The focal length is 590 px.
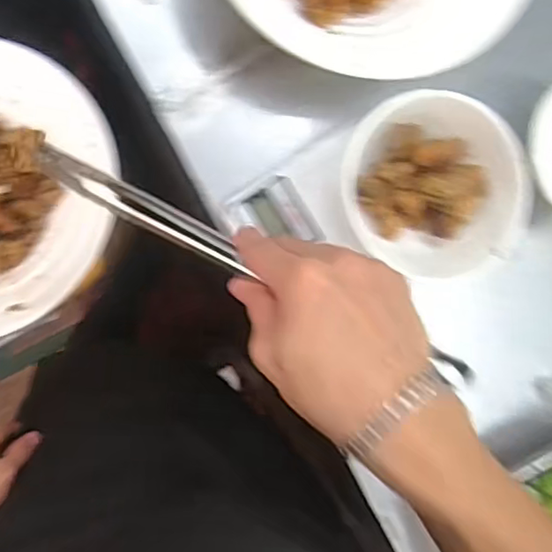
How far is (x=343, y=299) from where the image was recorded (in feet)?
0.980

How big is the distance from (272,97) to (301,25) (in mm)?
74

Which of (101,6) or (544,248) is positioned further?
(544,248)

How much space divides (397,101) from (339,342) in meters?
0.234

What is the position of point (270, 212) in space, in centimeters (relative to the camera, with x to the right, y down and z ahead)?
(-0.7, -5.9, 52.9)

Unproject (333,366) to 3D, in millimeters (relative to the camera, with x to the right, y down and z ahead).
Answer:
(26, 41, 296)

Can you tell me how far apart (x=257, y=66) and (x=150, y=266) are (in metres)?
0.572

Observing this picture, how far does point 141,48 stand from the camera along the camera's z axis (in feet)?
1.630

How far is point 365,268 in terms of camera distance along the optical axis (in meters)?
0.312

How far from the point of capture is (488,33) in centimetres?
48.7

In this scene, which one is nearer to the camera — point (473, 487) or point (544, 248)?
point (473, 487)

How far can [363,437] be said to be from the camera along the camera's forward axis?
29.3 cm

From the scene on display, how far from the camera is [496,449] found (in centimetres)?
63.3

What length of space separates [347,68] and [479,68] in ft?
0.922

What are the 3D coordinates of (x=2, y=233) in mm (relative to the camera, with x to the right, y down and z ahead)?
(-283, -44, 579)

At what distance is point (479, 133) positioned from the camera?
1.642 ft

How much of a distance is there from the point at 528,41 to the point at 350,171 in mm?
357

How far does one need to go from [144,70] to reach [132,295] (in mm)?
584

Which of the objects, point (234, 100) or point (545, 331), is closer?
point (234, 100)

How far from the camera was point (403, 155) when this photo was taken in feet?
1.638

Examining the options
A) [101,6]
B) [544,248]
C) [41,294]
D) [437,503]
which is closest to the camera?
[437,503]

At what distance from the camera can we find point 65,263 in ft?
1.860

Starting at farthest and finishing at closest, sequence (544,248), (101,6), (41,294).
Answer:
1. (544,248)
2. (41,294)
3. (101,6)
